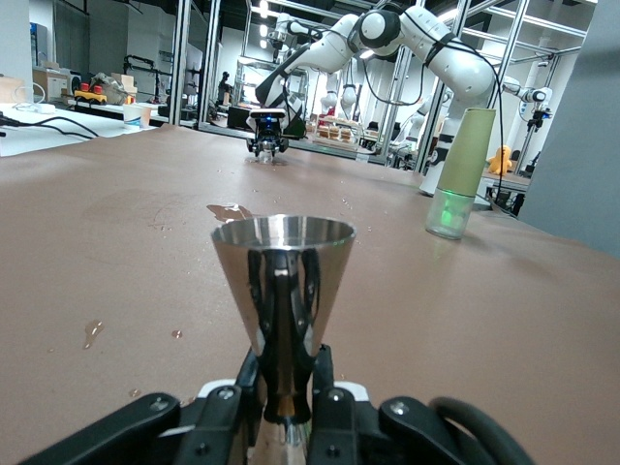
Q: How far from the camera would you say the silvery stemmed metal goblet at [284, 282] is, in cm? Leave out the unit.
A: 10.8
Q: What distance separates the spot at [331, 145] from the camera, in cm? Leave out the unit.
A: 244.9
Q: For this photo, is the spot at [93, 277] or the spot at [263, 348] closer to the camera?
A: spot at [263, 348]
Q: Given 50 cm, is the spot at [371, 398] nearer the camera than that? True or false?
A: true
